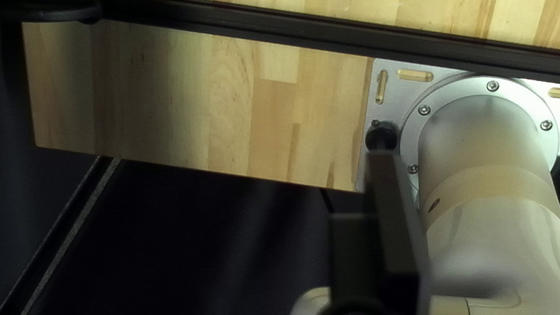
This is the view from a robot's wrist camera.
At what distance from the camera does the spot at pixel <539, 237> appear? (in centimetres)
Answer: Somewhere near 41.3 centimetres.
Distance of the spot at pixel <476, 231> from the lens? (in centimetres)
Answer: Looks like 43.1 centimetres.
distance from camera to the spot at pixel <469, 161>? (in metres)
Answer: It's roughly 0.487 metres from the lens.
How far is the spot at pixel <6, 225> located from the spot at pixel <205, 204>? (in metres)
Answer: Straight line: 0.292 metres.
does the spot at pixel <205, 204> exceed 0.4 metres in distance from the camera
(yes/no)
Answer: Yes
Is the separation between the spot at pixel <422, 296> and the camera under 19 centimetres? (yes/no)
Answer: Yes
